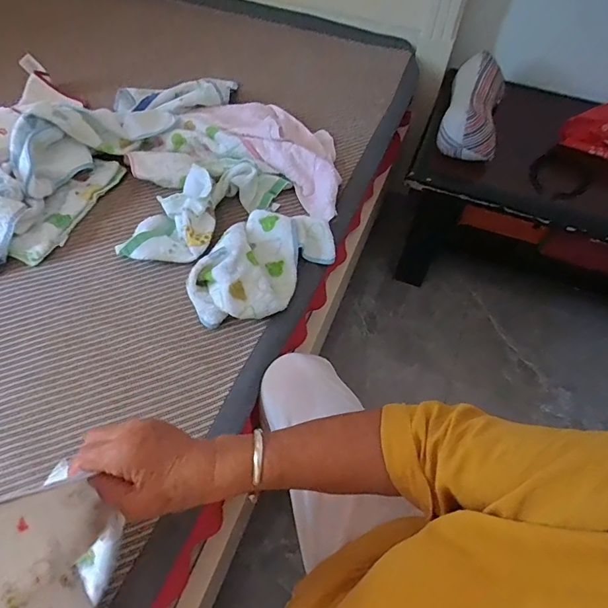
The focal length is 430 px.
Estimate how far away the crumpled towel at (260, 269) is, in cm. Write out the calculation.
Endpoints: (205, 327), (315, 218)
Physical size ~ 23.5 cm
Size in pixels = sqrt((315 - 205)**2 + (327 - 218)**2) = 155 px
Depth = focal length * physical size / size in pixels = 430 * 23.5 / 155 = 65.2 cm
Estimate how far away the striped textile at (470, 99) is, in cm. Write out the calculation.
Endpoints: (482, 51), (464, 161)
Physical size ~ 23.9 cm
Size in pixels = sqrt((482 - 464)**2 + (161 - 51)**2) = 111 px
Depth = focal length * physical size / size in pixels = 430 * 23.9 / 111 = 92.6 cm
